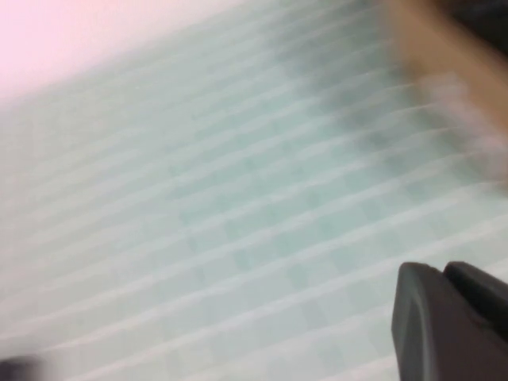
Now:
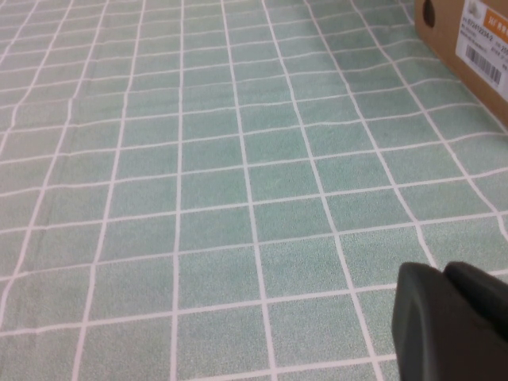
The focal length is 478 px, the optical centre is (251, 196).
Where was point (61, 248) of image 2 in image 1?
[208, 349]
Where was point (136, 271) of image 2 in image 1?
[263, 360]
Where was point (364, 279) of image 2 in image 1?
hidden
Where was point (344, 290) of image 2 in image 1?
hidden
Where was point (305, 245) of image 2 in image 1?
[371, 319]
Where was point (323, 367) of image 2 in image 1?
out of view
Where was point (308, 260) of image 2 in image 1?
[376, 332]
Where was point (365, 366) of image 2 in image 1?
out of view
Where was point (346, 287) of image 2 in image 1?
hidden
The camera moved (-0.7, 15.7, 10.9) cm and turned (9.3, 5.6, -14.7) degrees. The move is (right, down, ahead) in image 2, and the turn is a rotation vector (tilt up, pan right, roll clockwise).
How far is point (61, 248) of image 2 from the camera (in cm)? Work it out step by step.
Same point in image 1: (208, 349)
Lens distortion: small
With the camera's turn undone = (208, 349) rotated by (-9.3, -5.6, 14.7) degrees = (105, 419)
Shift in y = 419 - 248 = 171 px
Pixels from centre = 419 - 196 = 223 px
Depth = (focal length · move down - pixels from centre · move ahead) / shift = (478 · 15.7 - 223 · 10.9) / 171 = (7504.6 - 2430.7) / 171 = 5073.9 / 171 = 29.7 cm
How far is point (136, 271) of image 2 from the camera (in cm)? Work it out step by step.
Same point in image 1: (263, 360)
Lens distortion: small
With the camera's turn undone = (263, 360) rotated by (-9.3, -5.6, 14.7) degrees = (160, 445)
Shift in y = 445 - 271 = 174 px
Pixels from centre = 445 - 196 = 249 px
Depth = (focal length · move down - pixels from centre · move ahead) / shift = (478 · 15.7 - 249 · 10.9) / 174 = (7504.6 - 2714.1) / 174 = 4790.5 / 174 = 27.5 cm
